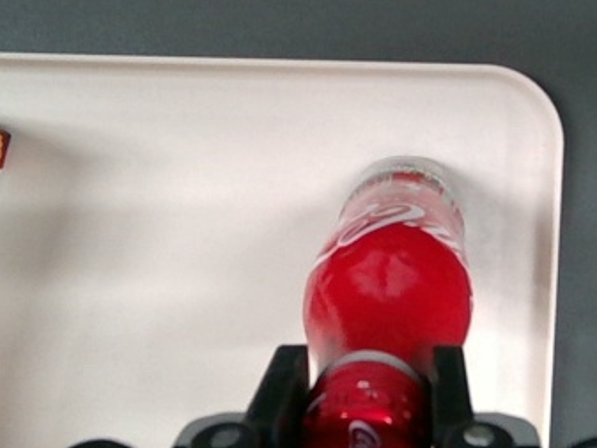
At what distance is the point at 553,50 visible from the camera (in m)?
0.286

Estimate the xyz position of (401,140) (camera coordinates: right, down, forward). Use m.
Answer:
(0.046, -0.038, 0.304)

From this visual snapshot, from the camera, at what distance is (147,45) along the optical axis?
1.051 ft

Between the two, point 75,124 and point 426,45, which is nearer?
point 426,45

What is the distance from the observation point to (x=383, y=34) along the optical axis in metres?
0.299

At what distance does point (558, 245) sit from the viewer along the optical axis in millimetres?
299

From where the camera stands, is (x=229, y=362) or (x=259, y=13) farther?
(x=229, y=362)

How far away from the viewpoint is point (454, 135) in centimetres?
29.9

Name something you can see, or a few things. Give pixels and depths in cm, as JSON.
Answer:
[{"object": "tray", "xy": [183, 238], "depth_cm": 32.9}, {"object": "bottle", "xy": [387, 282], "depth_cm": 16.3}]

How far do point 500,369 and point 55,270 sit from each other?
21.1 cm

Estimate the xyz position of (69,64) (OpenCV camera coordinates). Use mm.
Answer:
(-104, -74, 327)

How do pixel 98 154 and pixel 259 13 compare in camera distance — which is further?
pixel 98 154

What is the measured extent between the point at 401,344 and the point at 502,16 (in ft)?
0.637

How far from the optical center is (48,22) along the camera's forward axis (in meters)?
0.327

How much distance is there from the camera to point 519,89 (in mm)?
290

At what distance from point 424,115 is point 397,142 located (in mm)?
17

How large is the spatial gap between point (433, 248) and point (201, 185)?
0.167 meters

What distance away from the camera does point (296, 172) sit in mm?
315
